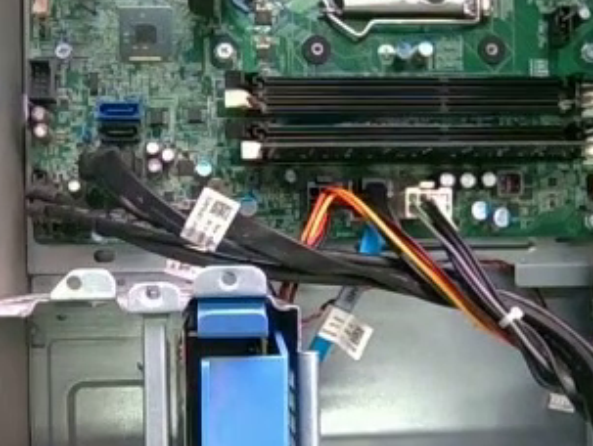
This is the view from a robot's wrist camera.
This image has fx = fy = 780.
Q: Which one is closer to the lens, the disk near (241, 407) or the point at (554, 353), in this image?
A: disk near (241, 407)
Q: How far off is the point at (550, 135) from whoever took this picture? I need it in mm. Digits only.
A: 333
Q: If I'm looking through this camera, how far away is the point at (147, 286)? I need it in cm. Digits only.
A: 18.0
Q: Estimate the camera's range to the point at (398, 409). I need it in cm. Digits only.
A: 34.6
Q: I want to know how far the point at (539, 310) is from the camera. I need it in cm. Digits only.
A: 28.6
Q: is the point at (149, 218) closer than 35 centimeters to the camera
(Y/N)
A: Y.
